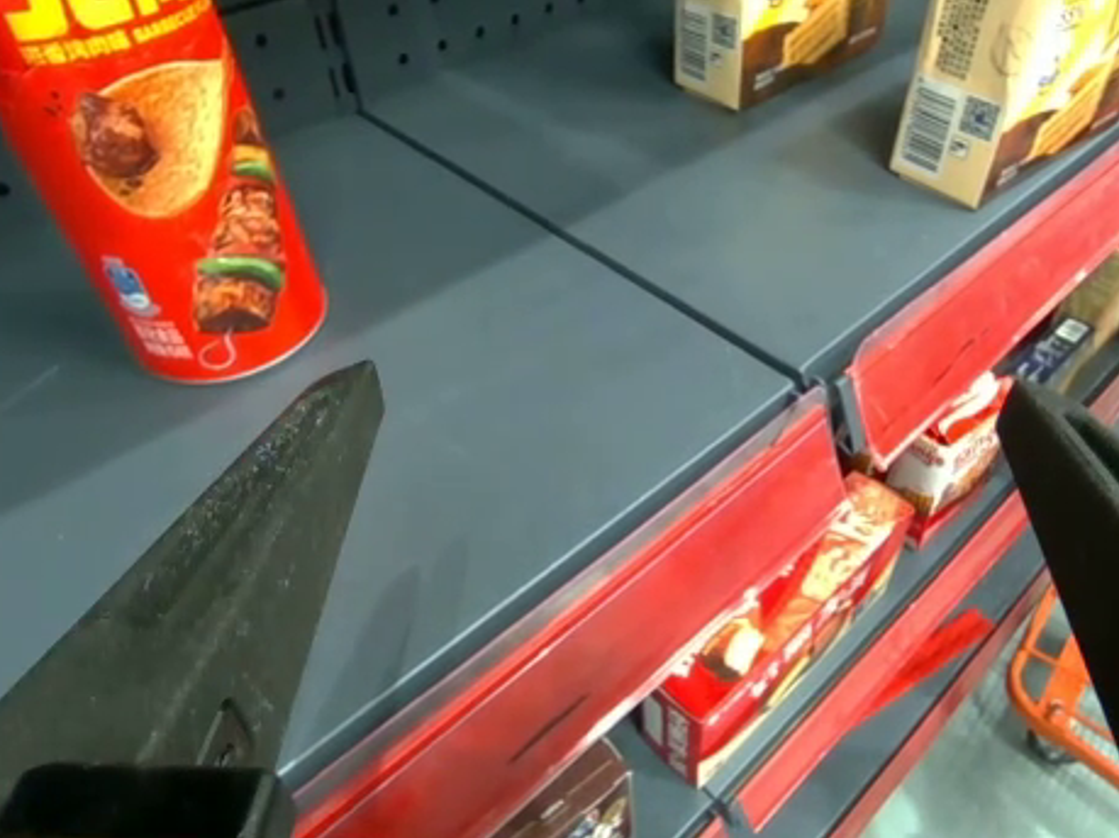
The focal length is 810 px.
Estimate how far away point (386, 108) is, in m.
0.388
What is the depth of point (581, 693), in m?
0.219
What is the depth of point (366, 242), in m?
0.317
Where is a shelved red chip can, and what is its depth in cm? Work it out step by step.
Location: (108, 79)
Edges: (50, 204), (257, 118)
Size in the image = sqrt((257 - 50)^2 + (204 - 118)^2) = 224 px
Actual size ≈ 6.1 cm
Distance = focal length * actual size / size in the image = 810 * 6.1 / 224 = 22.1 cm
